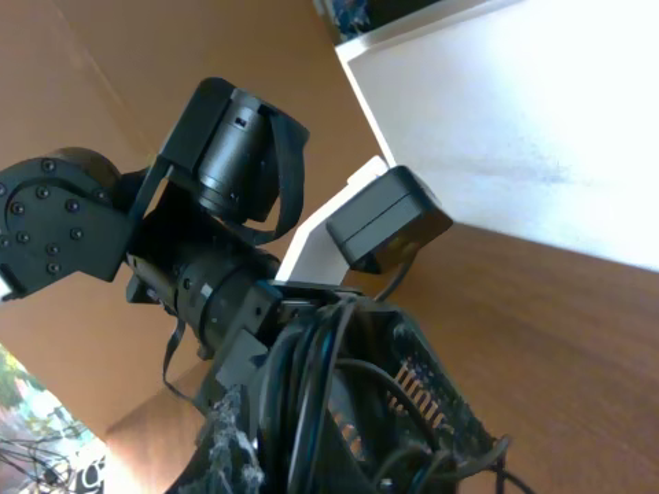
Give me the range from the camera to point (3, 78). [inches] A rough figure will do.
Relative to the camera, point (3, 78) sits at a depth of 25 inches.
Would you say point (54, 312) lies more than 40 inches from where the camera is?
no
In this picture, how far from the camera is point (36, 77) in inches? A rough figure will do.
The camera's distance to point (36, 77) comes out to 26 inches.
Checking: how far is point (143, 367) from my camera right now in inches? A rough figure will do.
In this image, the depth of point (143, 367) is roughly 33 inches.
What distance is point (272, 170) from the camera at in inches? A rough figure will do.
Seen from the camera, point (272, 170) lies at a depth of 9 inches.
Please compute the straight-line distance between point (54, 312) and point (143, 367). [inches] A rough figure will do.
From point (54, 312) to point (143, 367) it is 8 inches.
